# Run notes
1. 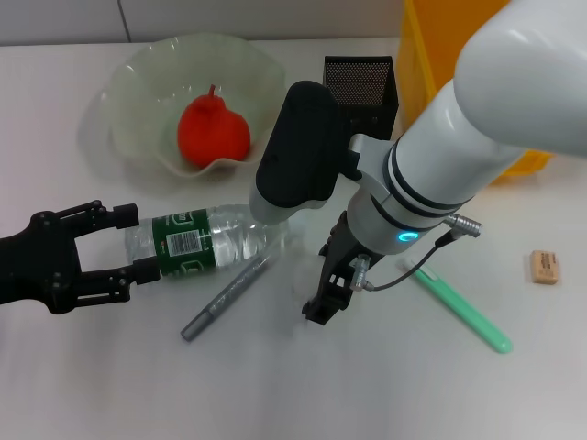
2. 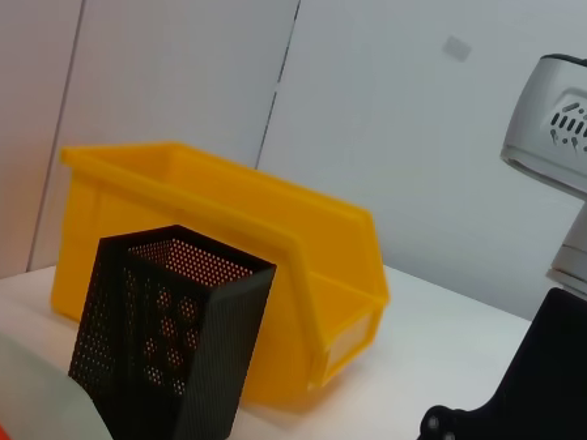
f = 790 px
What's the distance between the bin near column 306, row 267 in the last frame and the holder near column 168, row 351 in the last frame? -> about 4.5 inches
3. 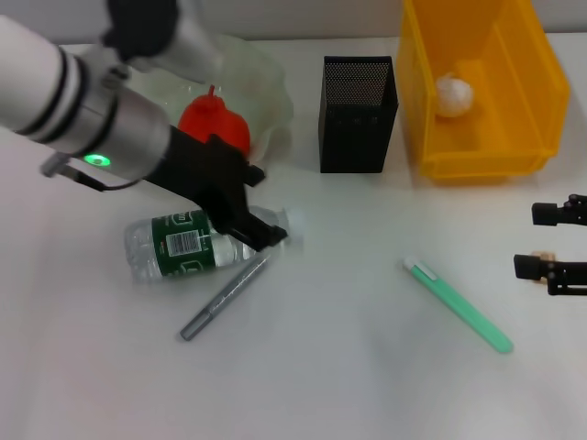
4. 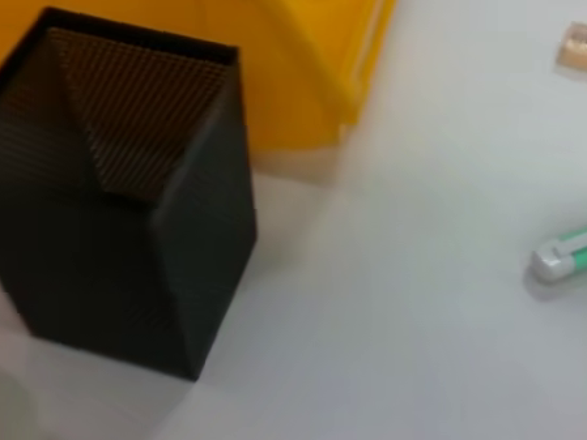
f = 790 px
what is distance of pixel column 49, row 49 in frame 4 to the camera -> about 11.0 inches
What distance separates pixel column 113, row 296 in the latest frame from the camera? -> about 10.7 inches
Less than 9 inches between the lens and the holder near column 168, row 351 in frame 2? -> no
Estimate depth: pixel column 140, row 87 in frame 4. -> about 11.4 inches
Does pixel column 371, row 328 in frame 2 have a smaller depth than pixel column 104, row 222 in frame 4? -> no
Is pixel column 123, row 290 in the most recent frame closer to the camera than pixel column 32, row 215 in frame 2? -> yes
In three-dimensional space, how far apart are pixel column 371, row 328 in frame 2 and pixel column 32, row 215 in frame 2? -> about 10.8 inches
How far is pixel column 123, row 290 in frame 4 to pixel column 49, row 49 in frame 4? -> about 3.5 inches
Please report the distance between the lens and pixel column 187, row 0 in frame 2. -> about 28.4 inches
